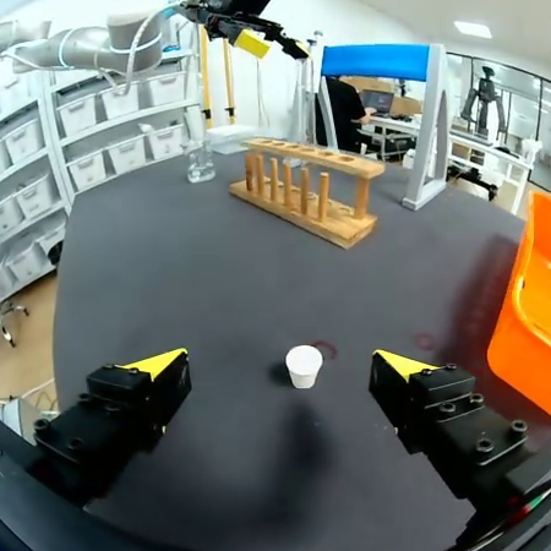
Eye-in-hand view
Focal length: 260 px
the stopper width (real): 2 cm
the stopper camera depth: 14 cm
